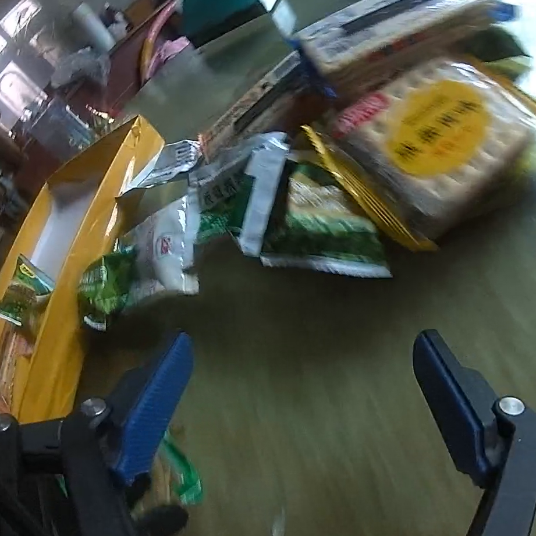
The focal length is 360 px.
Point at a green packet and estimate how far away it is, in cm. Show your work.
Pixel: (321, 231)
Opposite edges: (325, 271), (335, 182)
Span in pixels = sqrt((335 - 325)^2 + (271 - 182)^2) = 90 px
Real span ≈ 4.0 cm
Distance = focal length * real span / span in pixels = 360 * 4.0 / 90 = 16.0 cm
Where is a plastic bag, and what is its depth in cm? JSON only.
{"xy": [81, 63], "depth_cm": 106.7}
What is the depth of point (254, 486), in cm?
14.6
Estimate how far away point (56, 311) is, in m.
0.20
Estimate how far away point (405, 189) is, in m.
0.14
